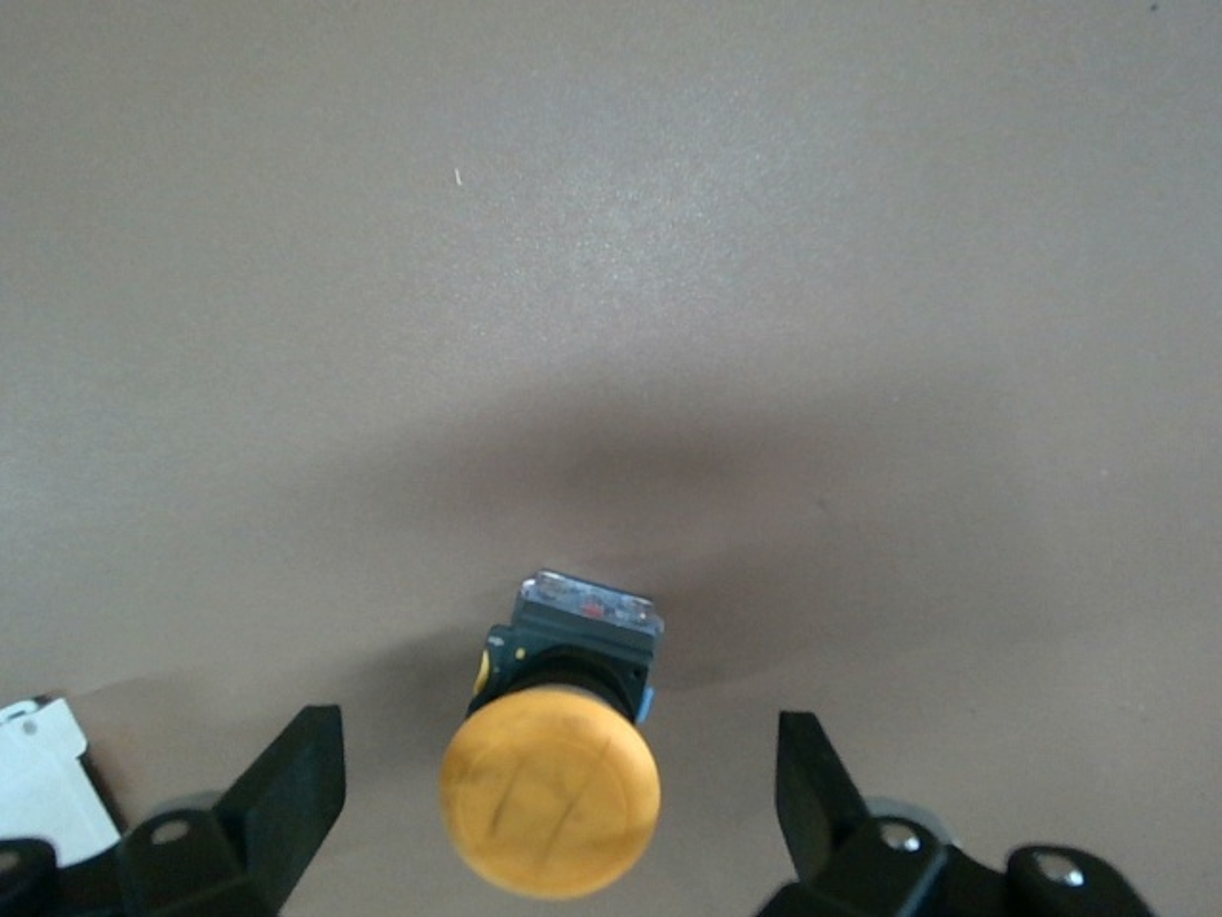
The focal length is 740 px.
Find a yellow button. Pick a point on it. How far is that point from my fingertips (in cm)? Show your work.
Where the fingertips would meet: pixel (567, 730), depth ≈ 16.4 cm
Yellow button: pixel (548, 778), depth ≈ 12.7 cm
Ahead = object depth - fingertip depth = 12.7 - 16.4 = -3.7 cm
Right of the fingertips ≈ -0.1 cm
Down from the fingertips ≈ -0.5 cm
Straight-line distance = √(ahead² + right² + down²) = √((-3.7)² + (-0.1)² + (-0.5)²) = 3.7 cm
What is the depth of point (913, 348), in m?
0.188
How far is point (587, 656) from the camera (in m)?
0.164
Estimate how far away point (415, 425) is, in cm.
19.5
